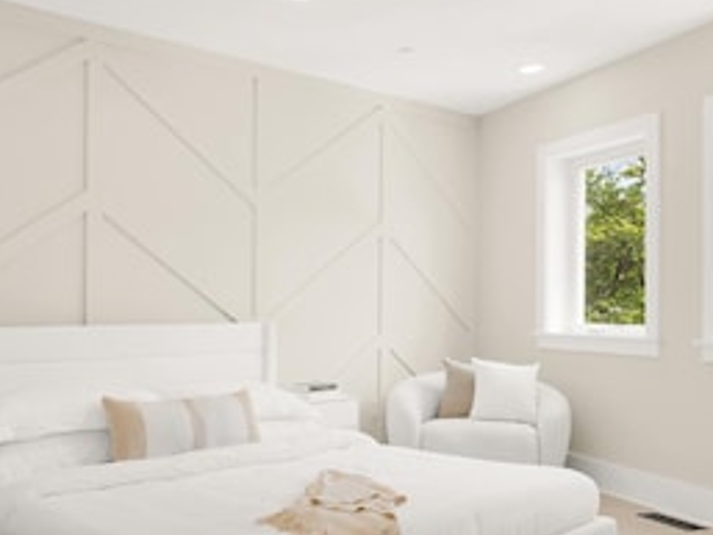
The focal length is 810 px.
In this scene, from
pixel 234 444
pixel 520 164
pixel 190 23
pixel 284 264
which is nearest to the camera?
pixel 234 444

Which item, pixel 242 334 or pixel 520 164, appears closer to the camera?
pixel 242 334

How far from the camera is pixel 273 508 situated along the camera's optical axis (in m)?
2.80

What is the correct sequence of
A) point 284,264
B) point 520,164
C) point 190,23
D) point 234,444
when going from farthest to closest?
point 520,164 → point 284,264 → point 190,23 → point 234,444

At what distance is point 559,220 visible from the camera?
6131 mm

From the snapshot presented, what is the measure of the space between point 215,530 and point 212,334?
2.26m

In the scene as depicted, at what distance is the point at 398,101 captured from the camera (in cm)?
610

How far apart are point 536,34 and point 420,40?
655 mm

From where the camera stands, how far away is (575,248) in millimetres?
6142

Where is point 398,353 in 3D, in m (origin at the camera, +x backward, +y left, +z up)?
(-5.98, -0.26, -0.63)

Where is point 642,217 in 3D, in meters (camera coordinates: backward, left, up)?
(-5.62, -1.77, 0.30)

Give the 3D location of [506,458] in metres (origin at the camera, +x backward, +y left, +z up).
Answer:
(-5.08, -0.86, -1.17)

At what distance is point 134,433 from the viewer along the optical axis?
11.1 feet

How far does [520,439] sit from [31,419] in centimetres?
301

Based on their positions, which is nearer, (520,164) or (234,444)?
(234,444)

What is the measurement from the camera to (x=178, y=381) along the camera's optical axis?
174 inches

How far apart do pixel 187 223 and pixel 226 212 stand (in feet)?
0.99

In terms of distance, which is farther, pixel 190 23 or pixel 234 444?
pixel 190 23

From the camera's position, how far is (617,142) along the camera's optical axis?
5607 millimetres

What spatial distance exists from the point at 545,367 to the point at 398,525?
3576 millimetres

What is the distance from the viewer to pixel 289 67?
17.5 feet

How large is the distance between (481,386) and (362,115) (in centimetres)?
204

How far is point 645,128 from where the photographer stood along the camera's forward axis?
17.6ft
